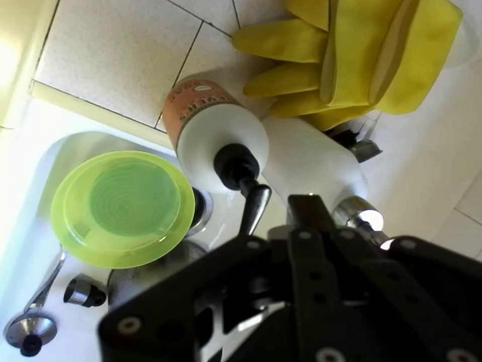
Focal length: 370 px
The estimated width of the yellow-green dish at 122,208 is 18.6 cm.
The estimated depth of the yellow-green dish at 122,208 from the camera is 51.7 cm.
